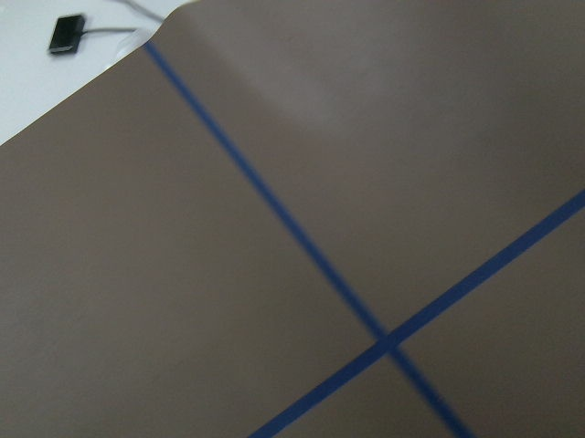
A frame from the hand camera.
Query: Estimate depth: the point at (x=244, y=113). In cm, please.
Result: 38.8 centimeters
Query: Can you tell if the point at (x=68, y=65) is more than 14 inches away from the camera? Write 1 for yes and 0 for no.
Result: 1
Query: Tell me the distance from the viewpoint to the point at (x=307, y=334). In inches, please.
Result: 12.6 inches
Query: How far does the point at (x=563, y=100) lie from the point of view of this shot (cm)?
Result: 32.2 centimeters
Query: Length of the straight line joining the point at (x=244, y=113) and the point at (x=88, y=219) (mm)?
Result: 176 millimeters
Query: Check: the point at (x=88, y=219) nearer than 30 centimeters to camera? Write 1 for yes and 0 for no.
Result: 0
